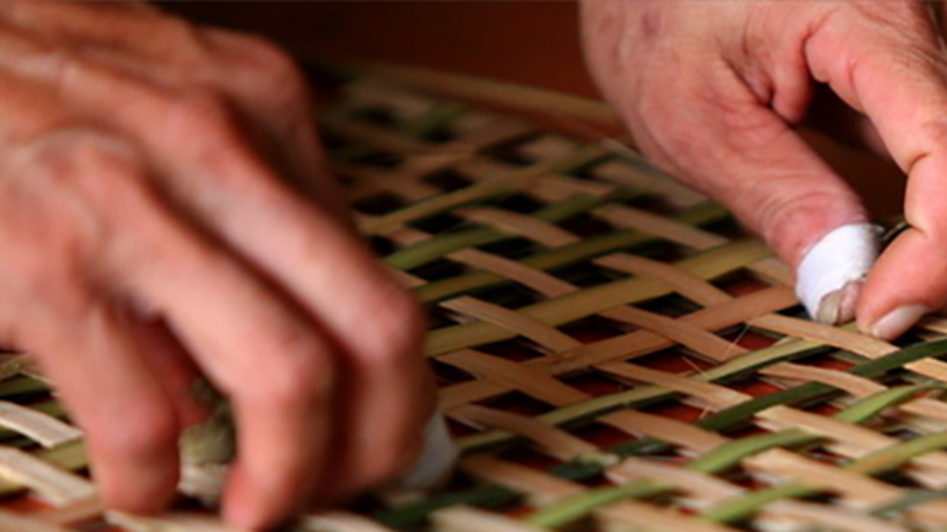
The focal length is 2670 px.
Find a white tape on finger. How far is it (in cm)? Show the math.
Position in the image: (836, 266)
Opposite edges: (804, 305), (871, 226)
Span in pixels = sqrt((871 - 804)^2 + (305 - 226)^2) = 104 px
Actual span: about 2.5 cm
Depth = focal length * actual span / span in pixels = 2670 * 2.5 / 104 = 64.2 cm
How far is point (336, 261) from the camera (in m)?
0.508
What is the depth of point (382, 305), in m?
0.509
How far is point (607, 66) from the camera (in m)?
0.732
